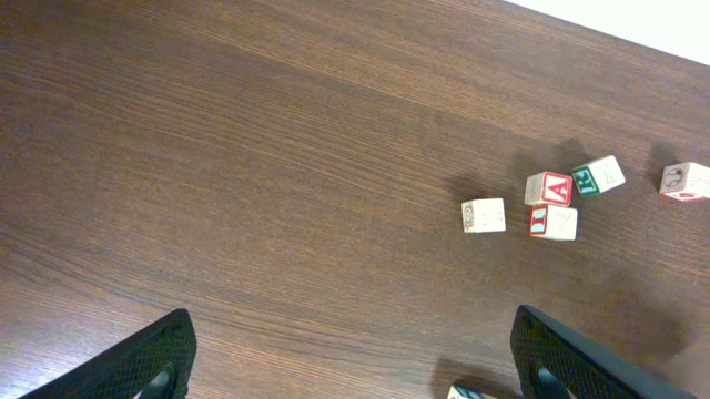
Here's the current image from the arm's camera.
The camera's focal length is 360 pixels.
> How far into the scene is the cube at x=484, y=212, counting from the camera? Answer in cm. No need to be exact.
approximately 34 centimeters
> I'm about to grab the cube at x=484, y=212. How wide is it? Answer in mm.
approximately 38 millimeters
